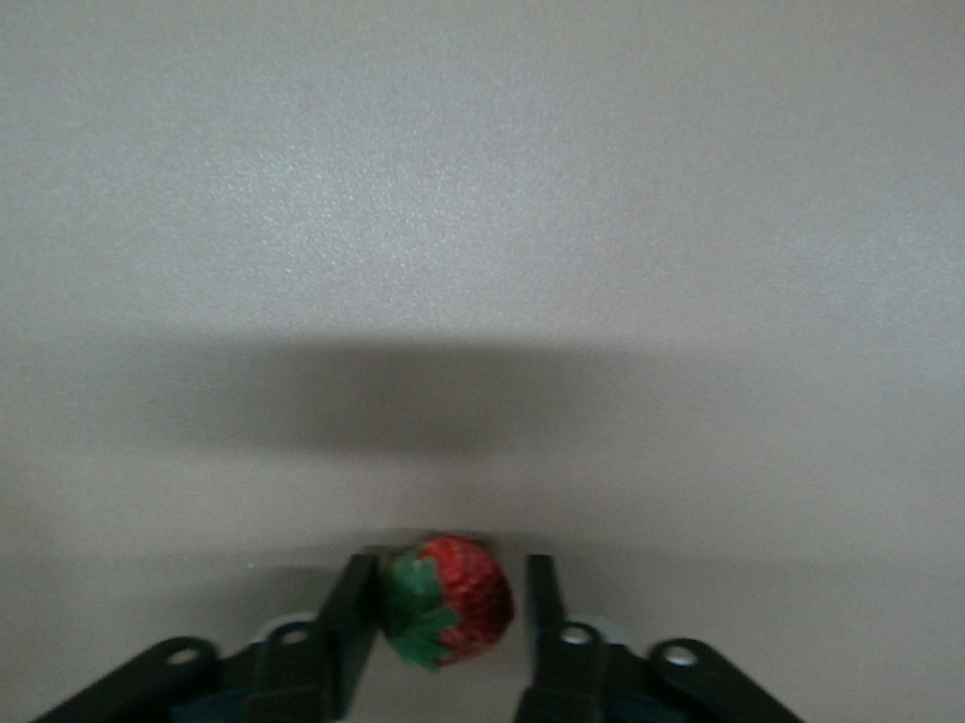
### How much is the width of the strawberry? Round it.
Around 3 cm.

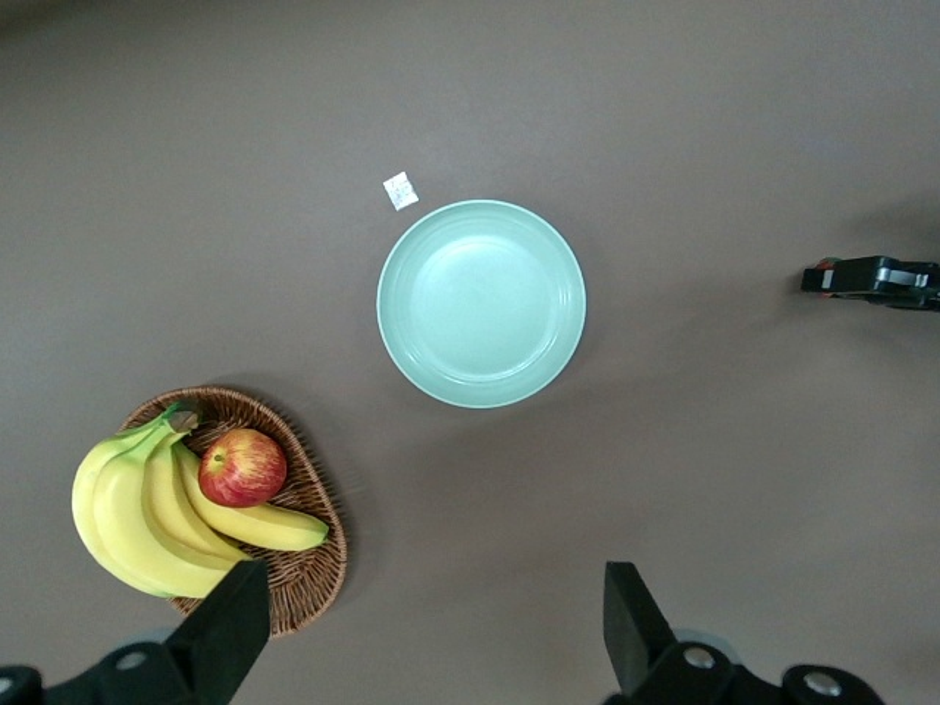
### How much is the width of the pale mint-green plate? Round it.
Around 20 cm.

